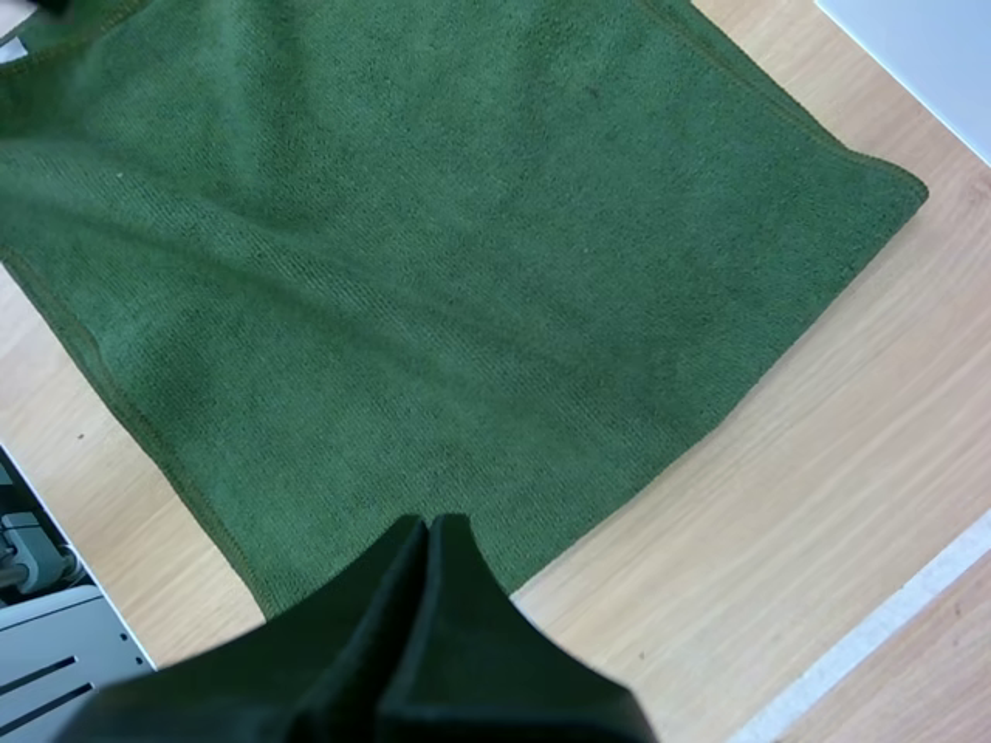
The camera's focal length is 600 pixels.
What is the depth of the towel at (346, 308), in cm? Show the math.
Physical size ≈ 38.2 cm
Edge pixels: (36, 308), (826, 308)
Size in pixels = 826 - 36 = 790 px
Distance = focal length × physical size / size in pixels = 600 × 38.2 / 790 = 29.0 cm
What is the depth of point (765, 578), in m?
0.262
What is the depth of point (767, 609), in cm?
26.0
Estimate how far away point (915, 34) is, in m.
0.283
